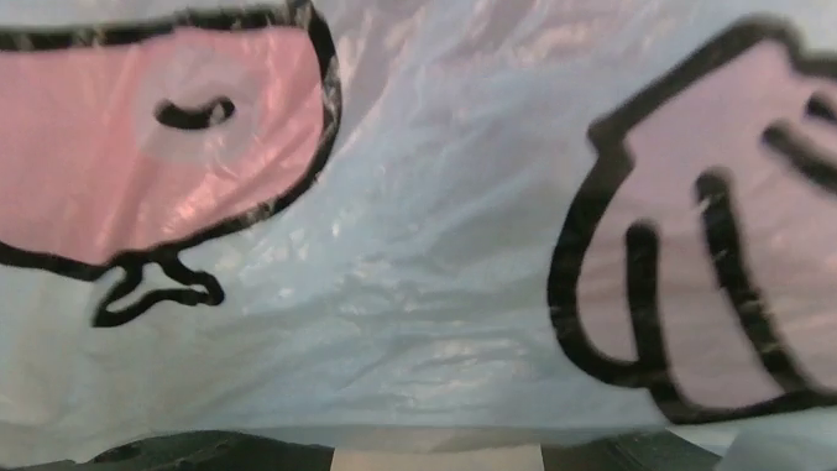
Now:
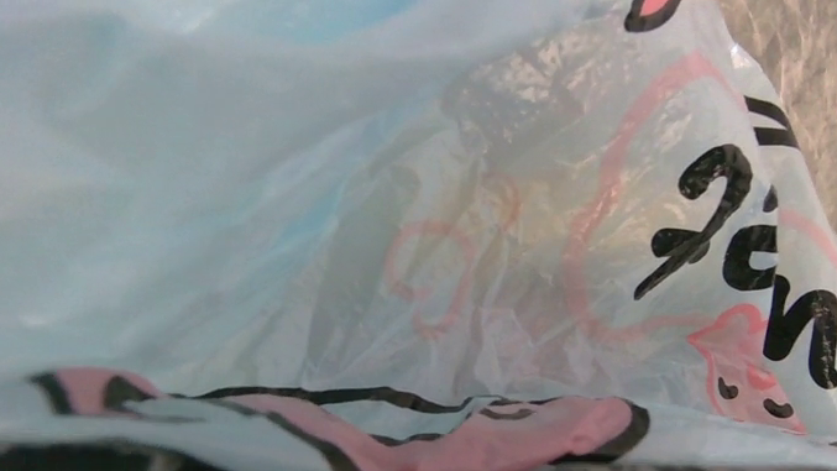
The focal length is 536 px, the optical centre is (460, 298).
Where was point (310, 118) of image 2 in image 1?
out of view
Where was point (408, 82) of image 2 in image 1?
out of view
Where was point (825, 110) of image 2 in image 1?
out of view
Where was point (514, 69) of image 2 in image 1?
out of view
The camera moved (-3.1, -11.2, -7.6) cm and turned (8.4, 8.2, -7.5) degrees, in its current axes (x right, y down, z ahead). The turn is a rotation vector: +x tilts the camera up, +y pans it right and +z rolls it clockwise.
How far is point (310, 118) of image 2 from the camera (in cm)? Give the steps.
In image 1: out of view, so can't triangulate
Depth ≈ 18.7 cm
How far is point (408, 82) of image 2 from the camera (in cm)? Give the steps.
In image 1: out of view, so can't triangulate
Depth ≈ 19.6 cm
